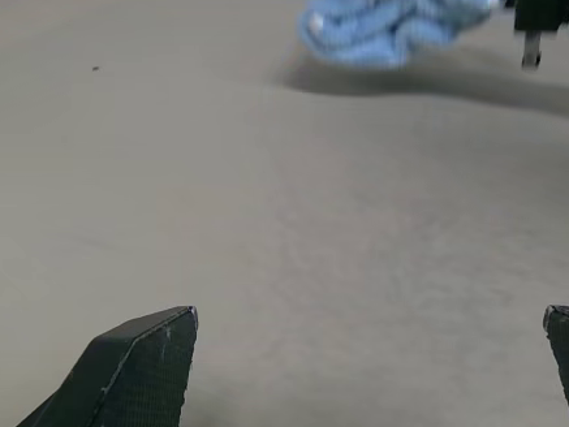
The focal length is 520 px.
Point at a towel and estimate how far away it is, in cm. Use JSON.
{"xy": [391, 13], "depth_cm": 37.6}
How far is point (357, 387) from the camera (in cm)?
19.5
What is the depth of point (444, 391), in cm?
19.4
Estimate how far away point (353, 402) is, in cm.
18.9
